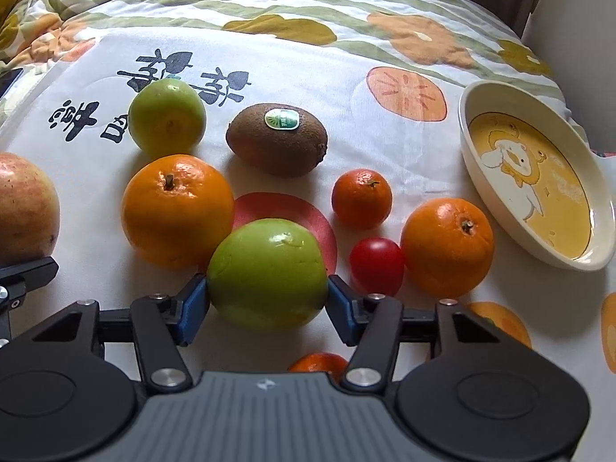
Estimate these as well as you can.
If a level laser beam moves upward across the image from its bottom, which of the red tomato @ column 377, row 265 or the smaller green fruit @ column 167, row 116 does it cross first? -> the red tomato
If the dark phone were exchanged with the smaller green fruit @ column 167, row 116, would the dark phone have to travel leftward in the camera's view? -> no
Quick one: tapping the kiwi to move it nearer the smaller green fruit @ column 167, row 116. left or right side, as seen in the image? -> right
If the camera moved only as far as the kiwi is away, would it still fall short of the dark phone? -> yes
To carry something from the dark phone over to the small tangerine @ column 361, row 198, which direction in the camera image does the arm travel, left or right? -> right
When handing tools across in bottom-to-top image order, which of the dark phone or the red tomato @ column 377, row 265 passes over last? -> the dark phone
